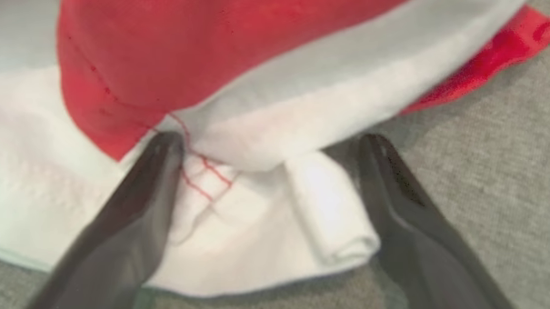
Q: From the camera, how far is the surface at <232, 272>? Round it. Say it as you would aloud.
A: nine centimetres
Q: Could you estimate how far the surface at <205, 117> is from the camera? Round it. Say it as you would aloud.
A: nine centimetres
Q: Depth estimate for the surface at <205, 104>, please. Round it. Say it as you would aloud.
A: nine centimetres
